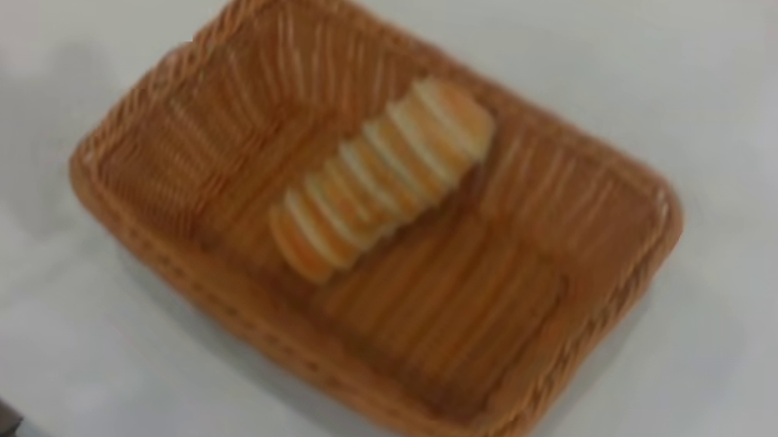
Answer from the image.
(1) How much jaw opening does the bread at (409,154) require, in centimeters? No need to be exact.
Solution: 6 cm
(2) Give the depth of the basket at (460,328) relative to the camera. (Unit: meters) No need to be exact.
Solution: 0.52 m
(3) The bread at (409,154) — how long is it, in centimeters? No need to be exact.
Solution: 14 cm
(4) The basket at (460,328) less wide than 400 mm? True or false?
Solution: True
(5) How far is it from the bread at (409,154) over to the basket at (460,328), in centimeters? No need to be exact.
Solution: 10 cm
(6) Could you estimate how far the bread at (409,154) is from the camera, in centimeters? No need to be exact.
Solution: 50 cm
